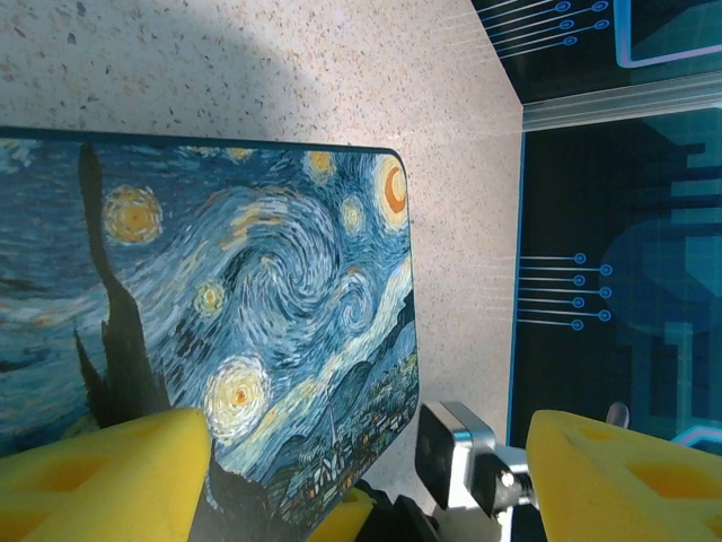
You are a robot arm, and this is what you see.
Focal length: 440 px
Prompt: Depth reading at the spot at (263, 197)?
A) 4.0 cm B) 12.4 cm C) 7.1 cm D) 21.9 cm
Response: B

Prompt: How far away from the viewer does the spot at (80, 145) sit?
A) 5.5 cm B) 8.2 cm
Response: B

Prompt: Give me the range from the camera to the spot at (442, 46).
A) 94.9 cm B) 19.8 cm C) 43.3 cm D) 9.0 cm
Response: C

Prompt: From where this photo was taken, how far away is the spot at (367, 356)?
A) 17.5 cm B) 29.1 cm
Response: A

Prompt: What's the camera depth reading for the spot at (625, 463)?
A) 9.5 cm B) 6.7 cm
Response: B

Prompt: Identify whichever of the spot at (407, 517) and the spot at (520, 38) lies farther from the camera.
A) the spot at (407, 517) B) the spot at (520, 38)
Response: B

Prompt: Measure the spot at (263, 197) to the spot at (520, 38), straight line.
A) 105.2 cm B) 61.1 cm
Response: B

